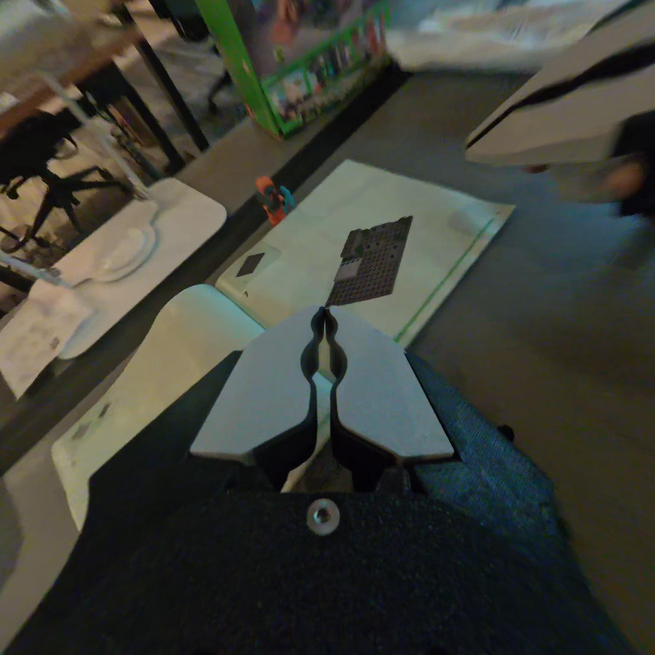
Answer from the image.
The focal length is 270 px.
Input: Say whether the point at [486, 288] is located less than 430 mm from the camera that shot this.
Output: yes
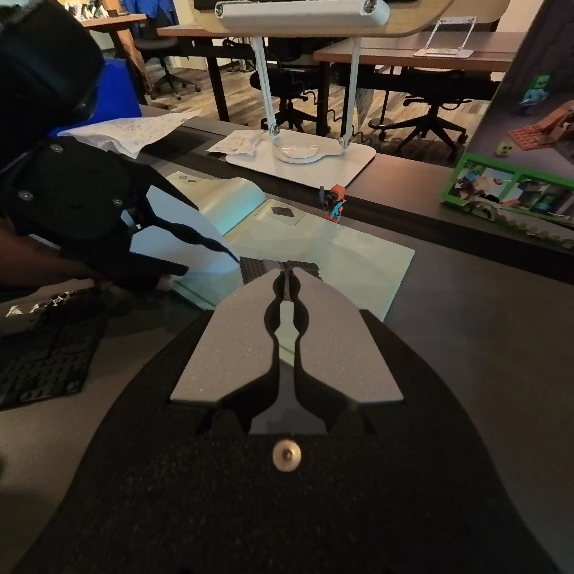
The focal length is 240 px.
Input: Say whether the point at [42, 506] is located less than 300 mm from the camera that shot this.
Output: yes
